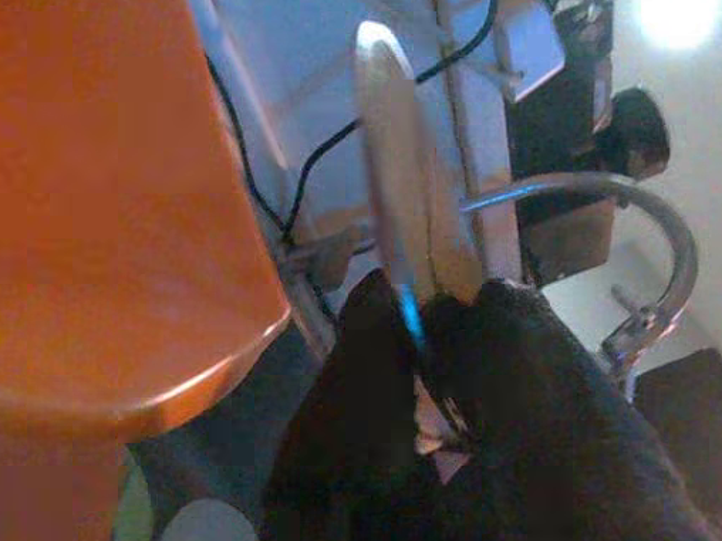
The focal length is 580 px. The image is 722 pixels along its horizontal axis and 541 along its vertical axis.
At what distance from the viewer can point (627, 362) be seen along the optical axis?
40.2 cm

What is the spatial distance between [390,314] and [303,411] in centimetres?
1.8

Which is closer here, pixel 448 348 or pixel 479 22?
pixel 448 348

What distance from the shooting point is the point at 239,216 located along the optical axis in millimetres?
172

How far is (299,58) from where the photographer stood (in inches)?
17.38

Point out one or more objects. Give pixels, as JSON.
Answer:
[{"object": "utensil", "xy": [398, 219]}]

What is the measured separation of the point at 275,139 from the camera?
0.48 metres

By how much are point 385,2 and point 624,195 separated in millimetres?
251

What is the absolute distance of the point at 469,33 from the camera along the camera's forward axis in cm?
43.1

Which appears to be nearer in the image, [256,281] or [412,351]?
[412,351]

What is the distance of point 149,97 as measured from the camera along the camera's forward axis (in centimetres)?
18.1

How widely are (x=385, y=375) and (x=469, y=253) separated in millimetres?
30

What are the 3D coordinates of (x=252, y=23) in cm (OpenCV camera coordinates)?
(-7.9, -17.9, 41.9)

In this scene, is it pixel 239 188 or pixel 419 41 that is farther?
pixel 419 41

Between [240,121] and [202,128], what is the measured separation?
0.29 meters

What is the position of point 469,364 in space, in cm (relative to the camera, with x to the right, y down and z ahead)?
(1.4, 1.2, 7.2)

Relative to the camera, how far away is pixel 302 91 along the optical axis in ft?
1.50

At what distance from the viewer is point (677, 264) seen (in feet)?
1.36
